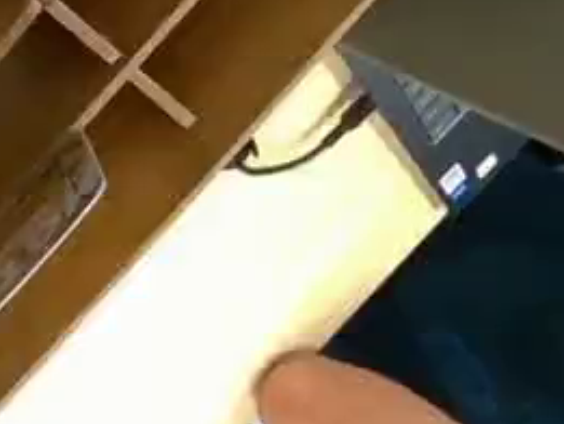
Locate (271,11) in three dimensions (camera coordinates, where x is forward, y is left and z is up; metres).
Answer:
(0.237, 0.004, 0.049)

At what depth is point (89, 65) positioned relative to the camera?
216 millimetres

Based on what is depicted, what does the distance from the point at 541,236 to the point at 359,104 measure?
364 mm

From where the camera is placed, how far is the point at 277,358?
654 millimetres

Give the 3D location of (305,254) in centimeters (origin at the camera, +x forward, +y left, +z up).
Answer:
(58.6, -1.2, -2.6)

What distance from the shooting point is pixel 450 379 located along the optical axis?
742mm

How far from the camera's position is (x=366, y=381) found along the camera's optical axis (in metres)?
0.654

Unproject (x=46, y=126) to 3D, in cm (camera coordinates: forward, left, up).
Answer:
(21.6, 5.5, 2.0)

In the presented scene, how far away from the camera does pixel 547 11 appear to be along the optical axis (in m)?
0.356

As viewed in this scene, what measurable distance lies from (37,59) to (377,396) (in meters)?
0.464

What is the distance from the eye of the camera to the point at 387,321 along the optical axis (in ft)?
2.588

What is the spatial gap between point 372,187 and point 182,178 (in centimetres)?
36.7

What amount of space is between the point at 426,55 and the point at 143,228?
19.2cm

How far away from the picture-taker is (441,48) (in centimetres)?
38.3

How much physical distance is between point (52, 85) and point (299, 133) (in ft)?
0.922

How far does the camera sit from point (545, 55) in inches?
13.58

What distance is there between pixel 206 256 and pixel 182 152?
11.02 inches

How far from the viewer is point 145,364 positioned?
53.8 centimetres
